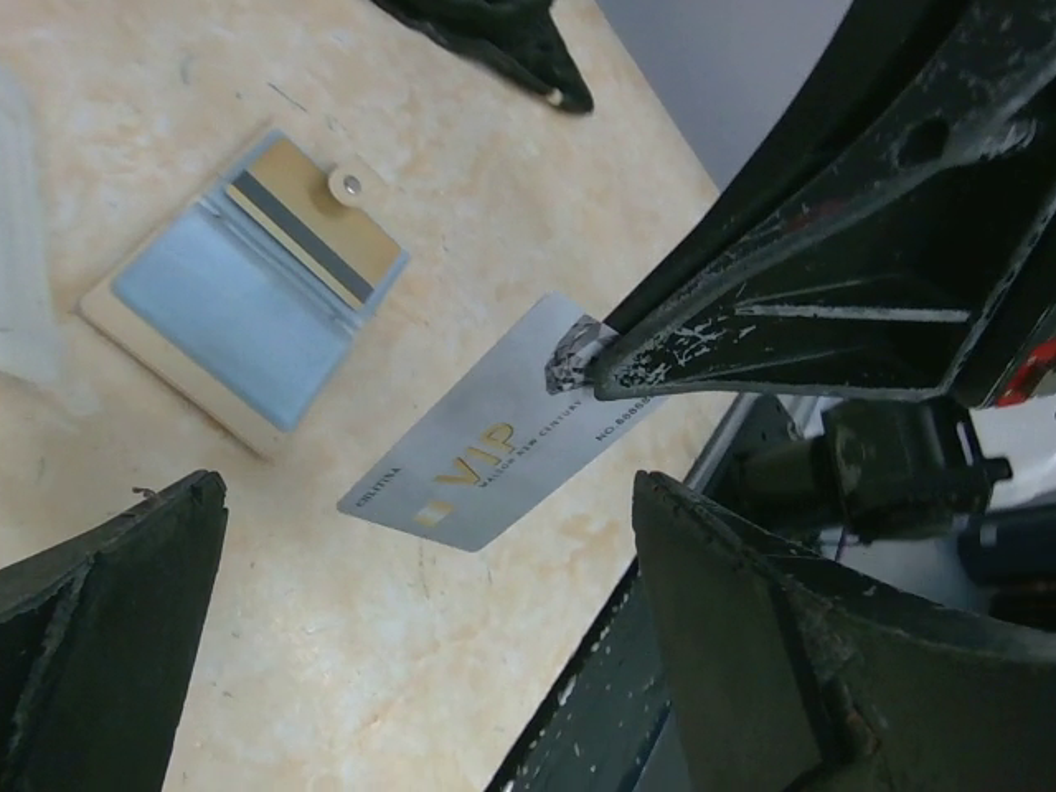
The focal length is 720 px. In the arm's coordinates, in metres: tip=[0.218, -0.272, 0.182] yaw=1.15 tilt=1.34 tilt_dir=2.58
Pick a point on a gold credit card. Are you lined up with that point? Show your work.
Gold credit card: pixel (324, 231)
Where the gripper would land if lowered vertically: (201, 597)
Error right in the picture ≈ 0.033 m
Error up in the picture ≈ 0.181 m
Picture right, in the arm's axes = (cos(yaw), sin(yaw)) = (cos(1.15), sin(1.15)) = (0.408, 0.913)
Picture up, in the arm's axes = (-sin(yaw), cos(yaw)) = (-0.913, 0.408)
Move = error right × picture right + error up × picture up = 0.033 × (0.408, 0.913) + 0.181 × (-0.913, 0.408) = (-0.152, 0.104) m
Goal = tip + move = (0.218, -0.272) + (-0.152, 0.104) = (0.066, -0.168) m
Length of the move = √((-0.152)² + 0.104²) = 0.184 m
Lined up (within 0.02 m)? 0.184 ≥ 0.02, so no
